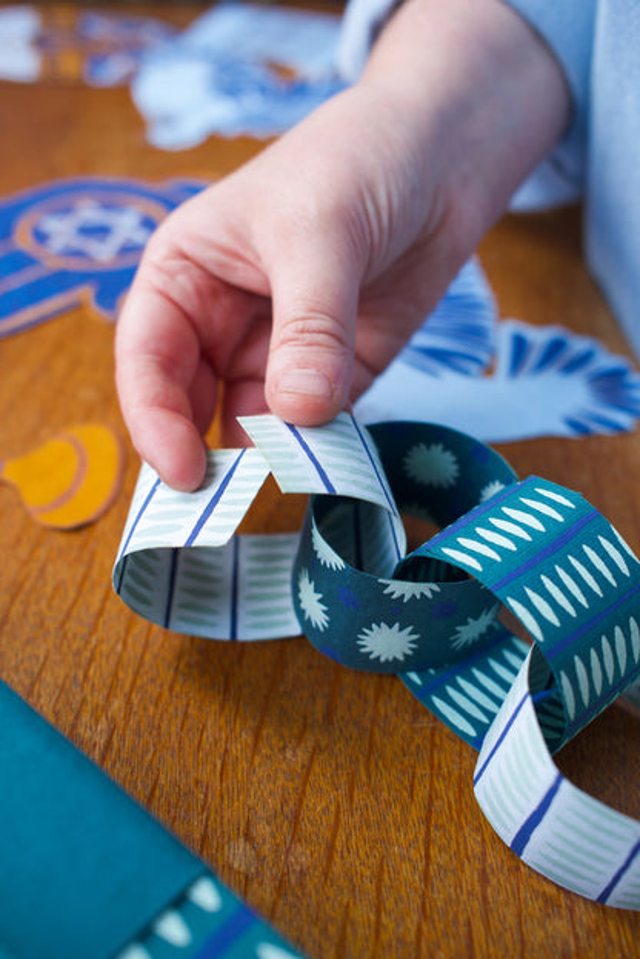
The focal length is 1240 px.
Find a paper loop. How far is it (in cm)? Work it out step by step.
Location: (373, 555)
Edges: (351, 666), (450, 429)
Size in the image = sqrt((450 - 351)^2 + (666 - 429)^2) = 257 px
True size ≈ 7.0 cm
Distance = focal length * true size / size in the image = 1240 * 7.0 / 257 = 33.8 cm
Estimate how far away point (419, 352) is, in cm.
45.8
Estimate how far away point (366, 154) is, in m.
0.39
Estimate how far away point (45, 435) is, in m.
0.41
